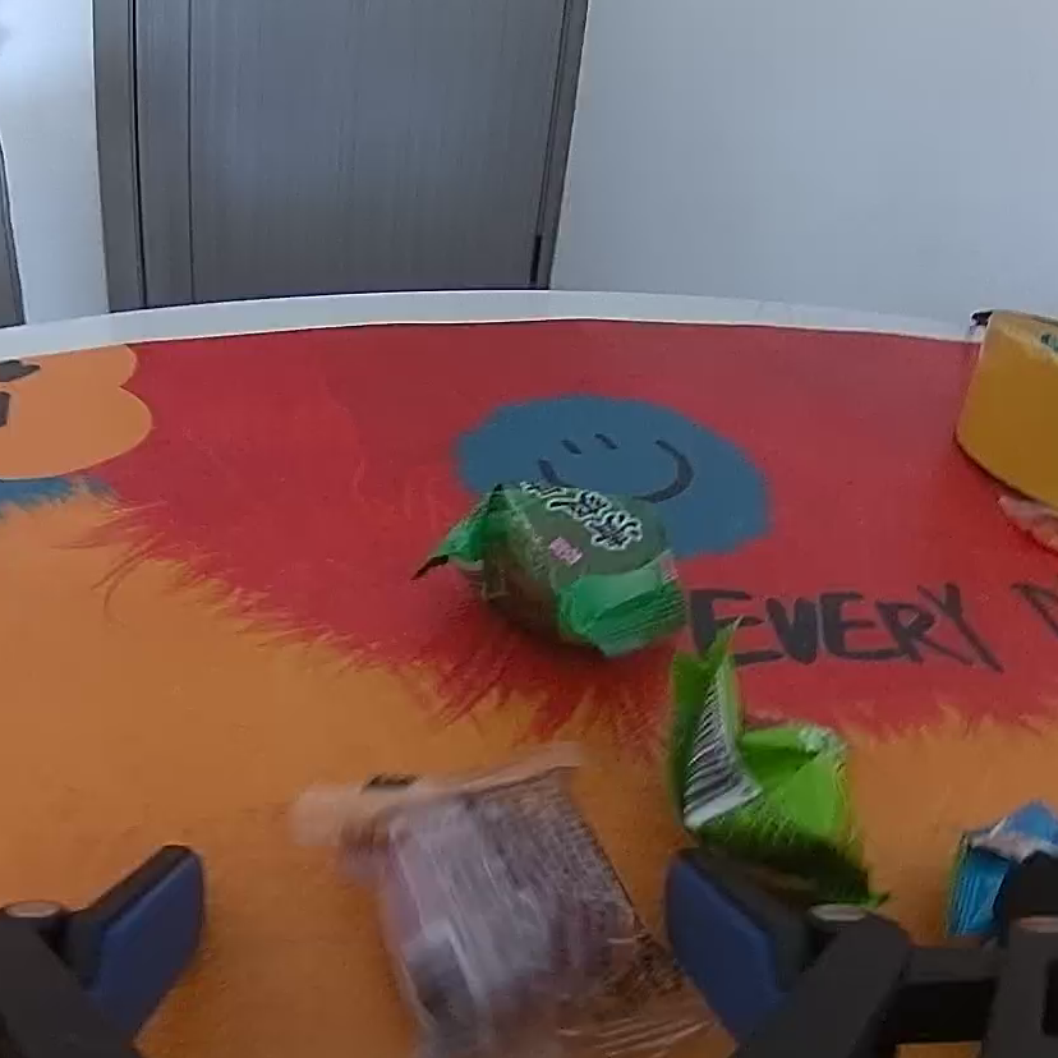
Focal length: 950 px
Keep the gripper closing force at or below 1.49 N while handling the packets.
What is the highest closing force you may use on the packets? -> I may use a closing force of at most 1.49 N.
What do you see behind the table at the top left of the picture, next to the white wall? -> A grey door
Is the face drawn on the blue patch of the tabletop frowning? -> No, the face drawn on the blue patch is smiling.
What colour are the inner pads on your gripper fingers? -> Dark blue
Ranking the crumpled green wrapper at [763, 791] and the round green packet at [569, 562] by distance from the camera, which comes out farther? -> the round green packet
